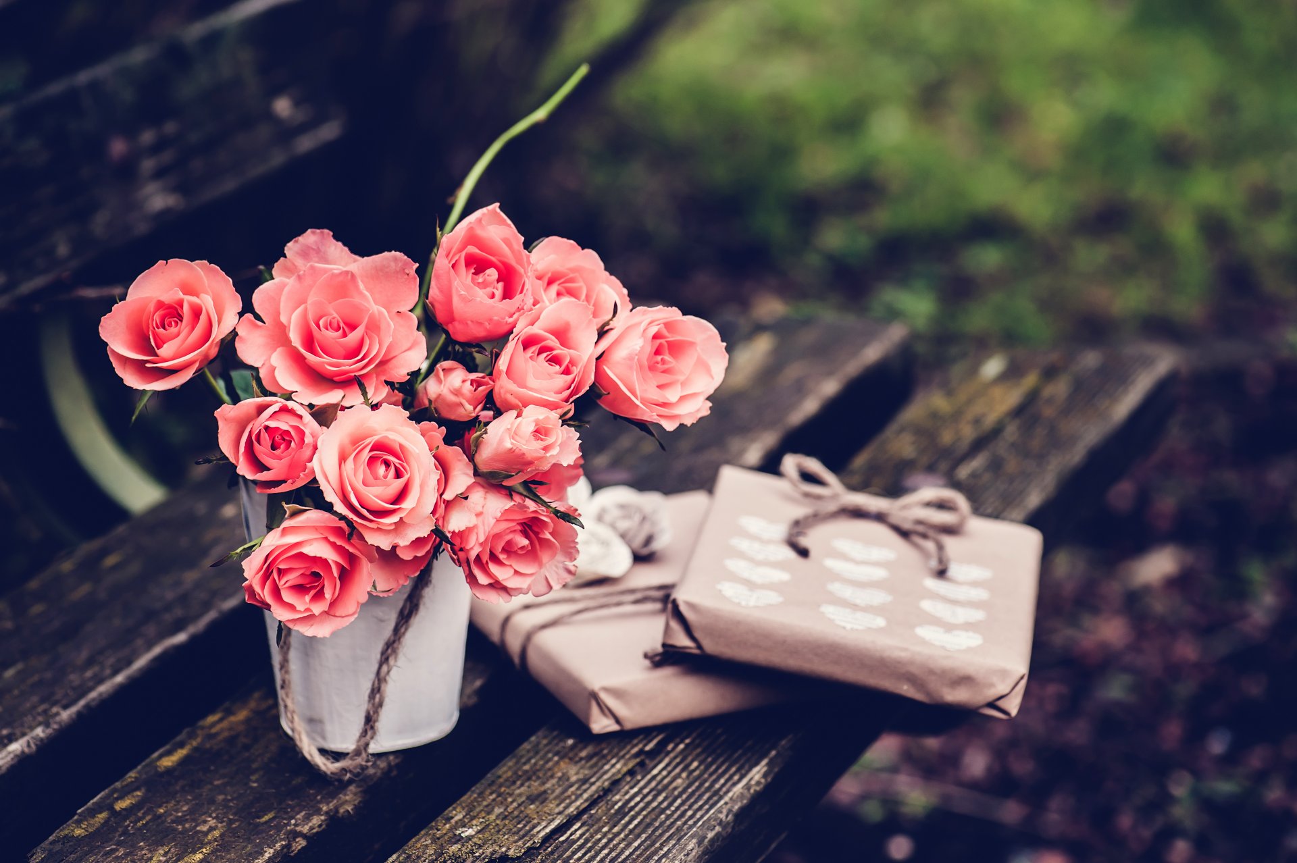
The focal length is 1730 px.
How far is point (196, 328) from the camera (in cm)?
53.5
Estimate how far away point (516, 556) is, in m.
0.560
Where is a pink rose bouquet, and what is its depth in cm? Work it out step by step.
Location: (411, 403)
Edges: (142, 403), (717, 383)
Span in pixels = √((717 − 142)² + (403 − 383)²) = 575 px
Actual span ≈ 18.1 cm
Distance from the camera = focal length × actual span / span in pixels = 1730 × 18.1 / 575 = 54.5 cm
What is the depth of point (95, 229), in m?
0.785
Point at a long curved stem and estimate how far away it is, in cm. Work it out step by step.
Location: (506, 139)
Edges: (441, 231), (585, 63)
Span in pixels = √((585 − 441)² + (231 − 63)²) = 221 px
Actual span ≈ 7.8 cm
Distance from the camera = focal length × actual span / span in pixels = 1730 × 7.8 / 221 = 61.1 cm
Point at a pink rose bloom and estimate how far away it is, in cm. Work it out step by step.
Location: (334, 323)
Edges: (235, 342), (418, 298)
Span in pixels = √((418 − 235)² + (342 − 298)²) = 188 px
Actual span ≈ 5.9 cm
Distance from the camera = focal length × actual span / span in pixels = 1730 × 5.9 / 188 = 54.3 cm
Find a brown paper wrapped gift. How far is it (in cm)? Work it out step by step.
Location: (860, 599)
Edges: (686, 568), (1031, 630)
Span in pixels = √((1031 − 686)² + (630 − 568)²) = 351 px
Actual span ≈ 12.6 cm
Distance from the camera = focal length × actual span / span in pixels = 1730 × 12.6 / 351 = 62.1 cm
